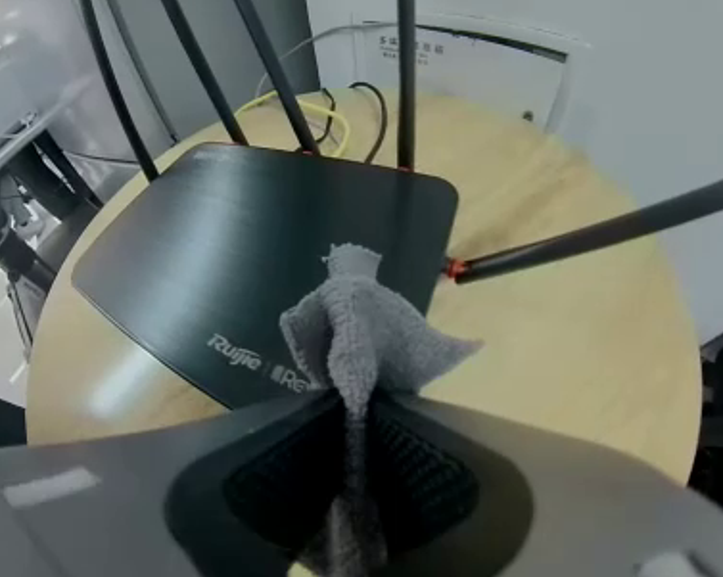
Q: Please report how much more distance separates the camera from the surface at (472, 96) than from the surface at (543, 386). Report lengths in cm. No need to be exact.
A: 17 cm
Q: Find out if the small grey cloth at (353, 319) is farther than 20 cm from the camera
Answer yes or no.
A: No
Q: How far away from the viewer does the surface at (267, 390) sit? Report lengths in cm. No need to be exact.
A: 12 cm
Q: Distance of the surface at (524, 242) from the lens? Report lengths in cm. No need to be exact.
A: 20 cm
